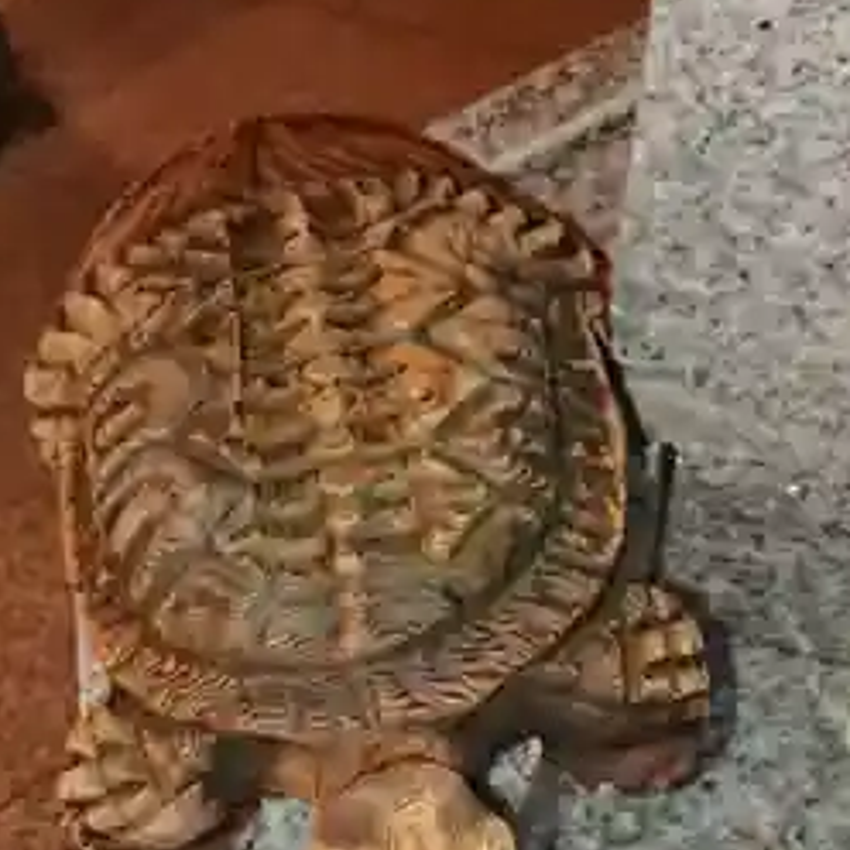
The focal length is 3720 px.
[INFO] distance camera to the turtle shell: 5.5 ft.
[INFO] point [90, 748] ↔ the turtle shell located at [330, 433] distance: 0.8 ft.
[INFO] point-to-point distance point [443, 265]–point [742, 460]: 0.6 ft.
